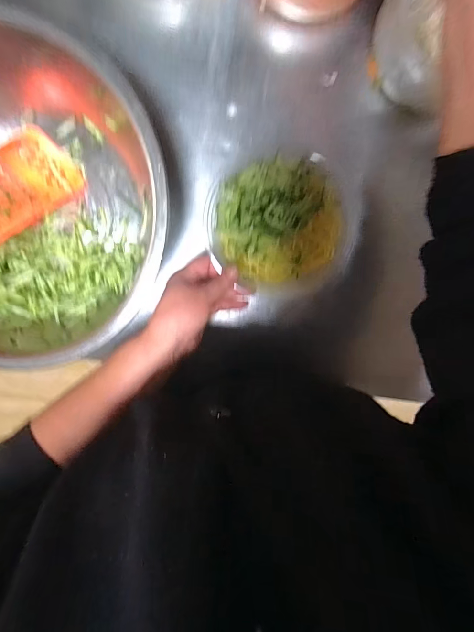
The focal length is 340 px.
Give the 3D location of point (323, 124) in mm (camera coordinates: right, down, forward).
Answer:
(107, -237, 423)

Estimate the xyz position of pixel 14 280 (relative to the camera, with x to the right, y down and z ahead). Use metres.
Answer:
(-0.283, -0.045, 0.433)

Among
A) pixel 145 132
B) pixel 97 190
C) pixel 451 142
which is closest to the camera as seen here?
pixel 451 142

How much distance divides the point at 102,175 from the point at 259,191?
0.21m

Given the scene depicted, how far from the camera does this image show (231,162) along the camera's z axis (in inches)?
16.75

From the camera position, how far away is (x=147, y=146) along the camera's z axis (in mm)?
316

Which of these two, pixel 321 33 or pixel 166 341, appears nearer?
pixel 166 341

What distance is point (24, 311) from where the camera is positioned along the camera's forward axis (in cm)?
42.9

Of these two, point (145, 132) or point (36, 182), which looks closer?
point (145, 132)

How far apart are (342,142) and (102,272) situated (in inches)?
13.58

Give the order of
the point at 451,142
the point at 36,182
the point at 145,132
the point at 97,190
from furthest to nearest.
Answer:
1. the point at 97,190
2. the point at 36,182
3. the point at 145,132
4. the point at 451,142

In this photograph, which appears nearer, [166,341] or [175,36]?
[166,341]

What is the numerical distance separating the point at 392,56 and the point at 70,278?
454mm

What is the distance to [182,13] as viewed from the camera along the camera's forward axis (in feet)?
1.30

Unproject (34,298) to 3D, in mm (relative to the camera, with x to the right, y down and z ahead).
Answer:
(-260, -23, 437)

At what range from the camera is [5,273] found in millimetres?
431

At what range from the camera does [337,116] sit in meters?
0.42

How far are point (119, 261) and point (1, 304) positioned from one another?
0.15 m

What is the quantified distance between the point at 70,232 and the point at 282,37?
0.35 meters

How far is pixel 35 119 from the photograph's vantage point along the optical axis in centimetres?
42.3

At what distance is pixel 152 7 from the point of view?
39.5cm

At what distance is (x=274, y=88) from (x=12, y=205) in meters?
0.34

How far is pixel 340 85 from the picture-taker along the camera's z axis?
414 mm
